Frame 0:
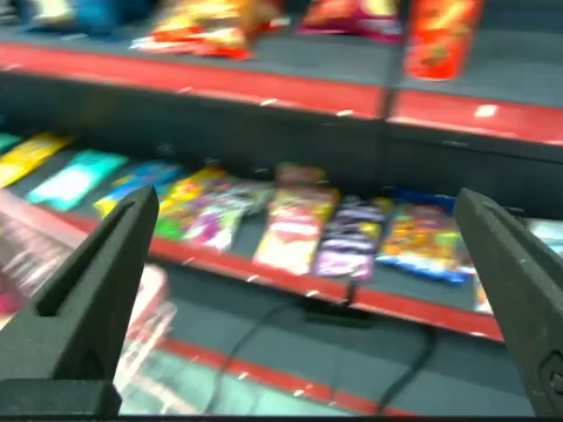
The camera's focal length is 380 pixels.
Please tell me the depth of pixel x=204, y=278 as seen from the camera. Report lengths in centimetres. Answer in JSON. {"result_cm": 125}
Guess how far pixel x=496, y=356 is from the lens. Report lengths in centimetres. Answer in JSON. {"result_cm": 107}
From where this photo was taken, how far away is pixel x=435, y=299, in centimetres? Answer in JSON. {"result_cm": 72}
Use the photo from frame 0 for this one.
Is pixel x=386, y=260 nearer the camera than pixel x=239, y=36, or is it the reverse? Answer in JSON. {"result": "pixel x=239, y=36"}
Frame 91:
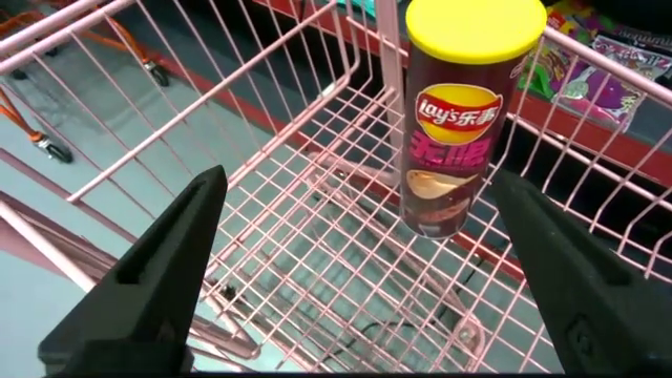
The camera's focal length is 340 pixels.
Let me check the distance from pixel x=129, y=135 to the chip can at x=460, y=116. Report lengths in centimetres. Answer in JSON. {"result_cm": 146}
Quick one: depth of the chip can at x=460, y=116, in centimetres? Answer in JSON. {"result_cm": 20}
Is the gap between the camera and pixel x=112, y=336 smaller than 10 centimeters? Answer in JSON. {"result": true}
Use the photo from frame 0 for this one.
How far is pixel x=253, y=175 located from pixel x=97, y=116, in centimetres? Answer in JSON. {"result_cm": 48}
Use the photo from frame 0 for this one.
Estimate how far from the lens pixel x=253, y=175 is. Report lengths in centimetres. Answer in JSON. {"result_cm": 105}
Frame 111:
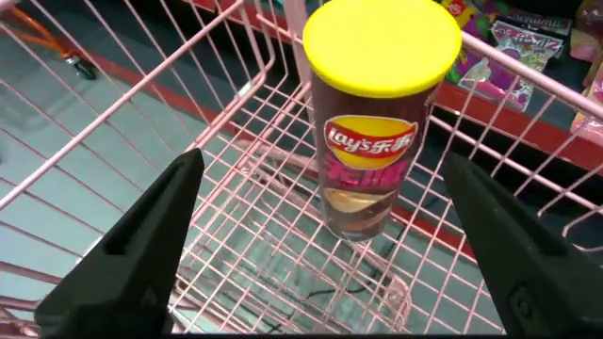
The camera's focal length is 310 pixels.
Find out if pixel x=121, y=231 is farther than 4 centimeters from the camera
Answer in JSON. {"result": true}
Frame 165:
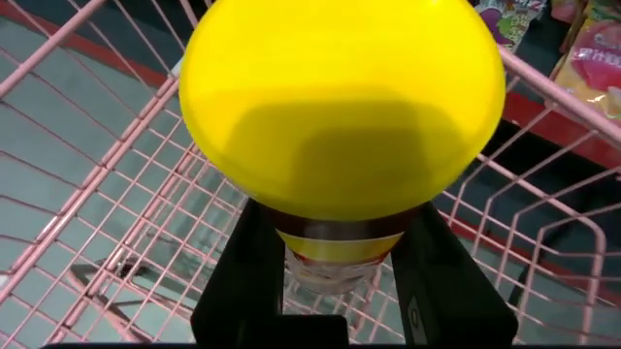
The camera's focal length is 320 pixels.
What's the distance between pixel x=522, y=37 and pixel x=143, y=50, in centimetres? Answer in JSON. {"result_cm": 79}
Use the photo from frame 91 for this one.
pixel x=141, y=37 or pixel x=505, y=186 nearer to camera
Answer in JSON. {"result": "pixel x=505, y=186"}
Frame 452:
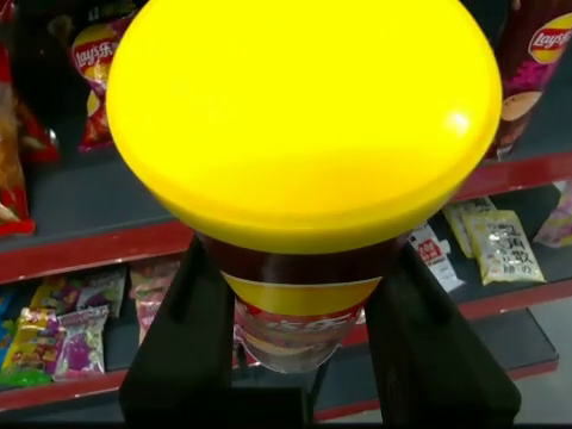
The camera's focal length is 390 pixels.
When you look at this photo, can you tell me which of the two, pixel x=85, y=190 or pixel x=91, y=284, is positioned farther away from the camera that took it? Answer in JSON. {"result": "pixel x=91, y=284"}
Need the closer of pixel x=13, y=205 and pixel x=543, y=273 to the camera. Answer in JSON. {"result": "pixel x=13, y=205"}
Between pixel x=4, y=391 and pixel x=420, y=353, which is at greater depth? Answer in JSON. {"result": "pixel x=4, y=391"}
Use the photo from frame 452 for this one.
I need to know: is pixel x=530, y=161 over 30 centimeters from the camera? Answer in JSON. {"result": true}
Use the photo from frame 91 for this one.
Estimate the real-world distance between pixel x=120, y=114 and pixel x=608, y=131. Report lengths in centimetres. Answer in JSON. {"result_cm": 159}
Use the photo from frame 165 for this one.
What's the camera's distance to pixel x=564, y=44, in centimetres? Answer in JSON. {"result_cm": 46}
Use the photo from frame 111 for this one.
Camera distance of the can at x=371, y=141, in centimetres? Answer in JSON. {"result_cm": 16}
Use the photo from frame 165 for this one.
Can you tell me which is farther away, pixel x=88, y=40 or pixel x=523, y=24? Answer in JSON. {"result": "pixel x=88, y=40"}
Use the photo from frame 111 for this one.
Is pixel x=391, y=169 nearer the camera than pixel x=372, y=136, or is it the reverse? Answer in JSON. {"result": "pixel x=372, y=136"}
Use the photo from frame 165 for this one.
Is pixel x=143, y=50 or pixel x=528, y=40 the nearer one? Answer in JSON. {"result": "pixel x=528, y=40"}
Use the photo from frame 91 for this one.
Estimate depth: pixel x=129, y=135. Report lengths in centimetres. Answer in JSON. {"result_cm": 135}
